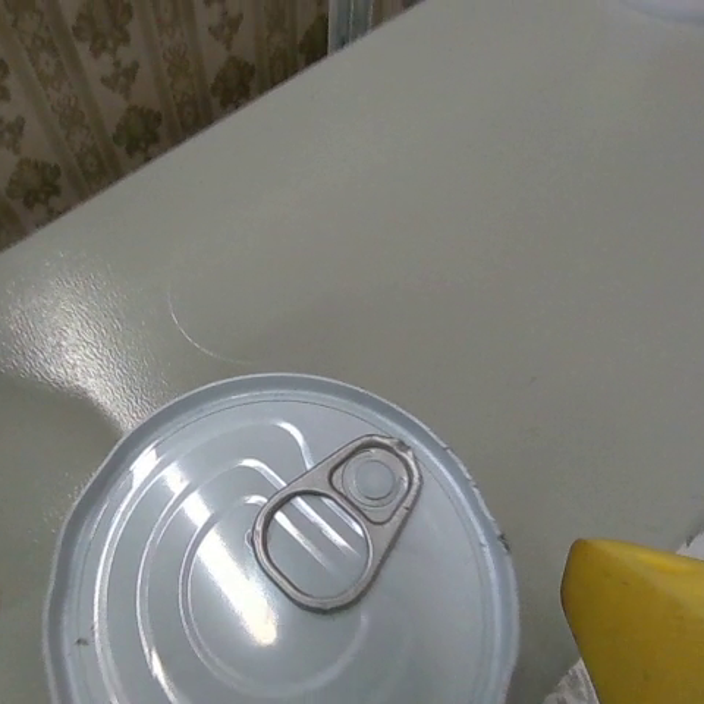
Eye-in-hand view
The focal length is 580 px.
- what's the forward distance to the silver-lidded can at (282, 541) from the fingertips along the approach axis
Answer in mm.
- 5 mm.
